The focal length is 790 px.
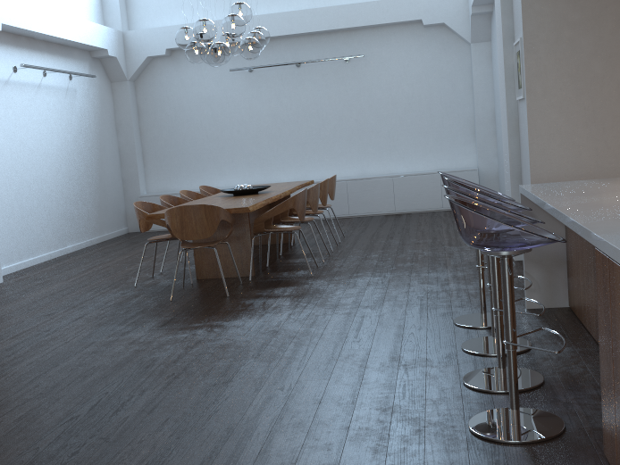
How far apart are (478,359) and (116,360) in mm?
2282

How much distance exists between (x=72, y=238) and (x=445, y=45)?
649 centimetres

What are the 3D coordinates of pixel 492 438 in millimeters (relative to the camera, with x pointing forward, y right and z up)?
(3268, 750, -848)

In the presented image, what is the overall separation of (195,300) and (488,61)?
7.33 meters

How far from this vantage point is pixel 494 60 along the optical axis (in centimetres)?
1185

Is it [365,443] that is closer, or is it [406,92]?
[365,443]

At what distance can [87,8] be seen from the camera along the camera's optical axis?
1248 centimetres

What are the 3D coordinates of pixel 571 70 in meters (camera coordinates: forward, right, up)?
(6.54, 2.13, 1.32)

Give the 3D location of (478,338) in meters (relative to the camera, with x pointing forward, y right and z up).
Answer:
(4.81, 1.02, -0.64)

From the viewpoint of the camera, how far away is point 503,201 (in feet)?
14.1

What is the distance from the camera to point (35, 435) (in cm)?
378

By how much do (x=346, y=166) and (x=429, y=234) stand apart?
3.52m

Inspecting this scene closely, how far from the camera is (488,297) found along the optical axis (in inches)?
236

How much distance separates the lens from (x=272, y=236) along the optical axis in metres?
10.2

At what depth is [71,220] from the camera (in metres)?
11.4

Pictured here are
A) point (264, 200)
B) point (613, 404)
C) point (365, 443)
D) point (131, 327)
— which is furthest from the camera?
point (264, 200)

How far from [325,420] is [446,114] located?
975cm

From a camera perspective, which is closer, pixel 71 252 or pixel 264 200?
pixel 264 200

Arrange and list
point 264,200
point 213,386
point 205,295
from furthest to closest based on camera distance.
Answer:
1. point 264,200
2. point 205,295
3. point 213,386

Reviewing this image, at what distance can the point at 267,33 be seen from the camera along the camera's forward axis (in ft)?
29.0

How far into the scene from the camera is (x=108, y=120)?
42.7 feet

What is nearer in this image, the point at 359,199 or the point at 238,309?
the point at 238,309

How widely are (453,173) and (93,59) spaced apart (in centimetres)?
598
